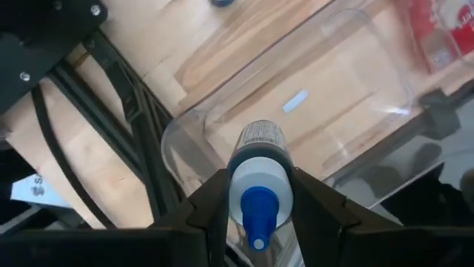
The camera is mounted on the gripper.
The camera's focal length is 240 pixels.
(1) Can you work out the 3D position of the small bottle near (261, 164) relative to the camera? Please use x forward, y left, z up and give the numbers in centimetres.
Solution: (9.9, -0.9, -1.1)
